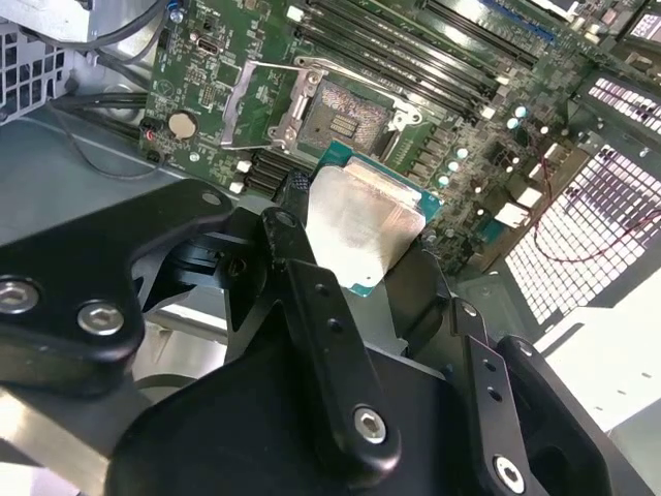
> Pick the nearer of the spot at pixel (193,401) and the spot at pixel (542,250).
A) the spot at pixel (193,401) B) the spot at pixel (542,250)
A
> How long would a straight line from the spot at pixel (252,482) to the spot at pixel (542,250) be?
A) 0.14 m B) 0.64 m C) 0.30 m D) 0.07 m
C
> How far into the scene is the spot at pixel (440,329), counting from the camera?
A) 0.22 m B) 0.11 m
B
> What distance is the spot at pixel (338,191) from the camera at?
A) 0.09 m B) 0.14 m
B
> How far away does the spot at pixel (609,202) sit from the point where this was shot?
A) 0.26 m B) 0.56 m C) 0.12 m D) 1.22 m
A
> In this photo, does the spot at pixel (201,412) lie less than 0.05 m from the point the shot was taken from?
A) No B) Yes
A
